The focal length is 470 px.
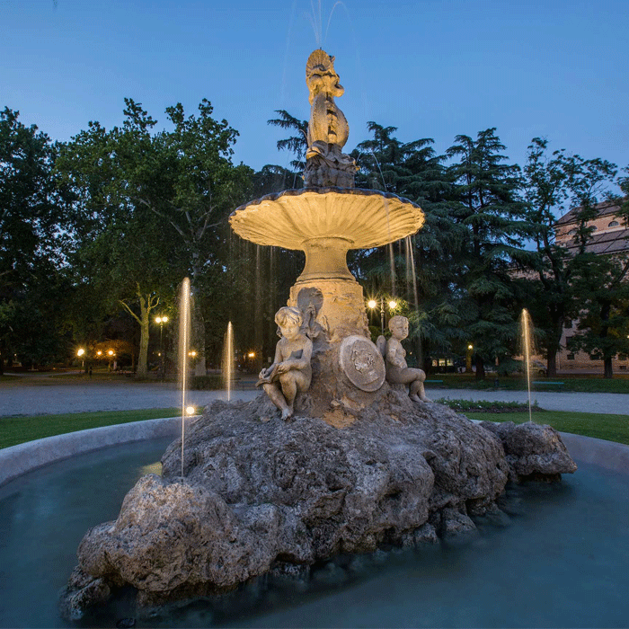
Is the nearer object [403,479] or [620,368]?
[403,479]

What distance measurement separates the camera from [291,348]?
506 centimetres

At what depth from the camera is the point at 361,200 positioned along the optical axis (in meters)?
5.02

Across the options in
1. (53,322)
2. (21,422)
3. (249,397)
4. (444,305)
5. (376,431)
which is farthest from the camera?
(53,322)

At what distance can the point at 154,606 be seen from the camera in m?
2.92

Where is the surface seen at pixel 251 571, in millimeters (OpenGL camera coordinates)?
(-419, -1704, -3105)

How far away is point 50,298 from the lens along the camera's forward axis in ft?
87.2

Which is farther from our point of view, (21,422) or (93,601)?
(21,422)

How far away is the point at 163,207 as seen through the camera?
2117 centimetres

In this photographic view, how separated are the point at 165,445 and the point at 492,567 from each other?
5.61m

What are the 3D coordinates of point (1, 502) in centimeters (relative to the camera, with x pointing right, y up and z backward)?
(-318, -191, -477)

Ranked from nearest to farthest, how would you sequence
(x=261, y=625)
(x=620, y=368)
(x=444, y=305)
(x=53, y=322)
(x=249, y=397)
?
(x=261, y=625), (x=249, y=397), (x=444, y=305), (x=53, y=322), (x=620, y=368)

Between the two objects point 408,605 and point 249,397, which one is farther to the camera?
point 249,397

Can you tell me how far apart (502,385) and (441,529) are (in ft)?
61.5

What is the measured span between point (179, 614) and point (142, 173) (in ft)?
63.5

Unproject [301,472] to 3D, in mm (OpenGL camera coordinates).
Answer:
(-106, -1289, -3834)

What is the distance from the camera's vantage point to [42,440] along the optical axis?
6.29m

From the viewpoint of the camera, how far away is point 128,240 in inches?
832

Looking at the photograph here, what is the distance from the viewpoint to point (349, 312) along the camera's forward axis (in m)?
5.74

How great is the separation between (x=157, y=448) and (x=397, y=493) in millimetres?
4681

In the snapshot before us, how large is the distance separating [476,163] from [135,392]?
20.6 meters

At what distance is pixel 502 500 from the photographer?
505 cm

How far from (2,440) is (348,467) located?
6.14 metres
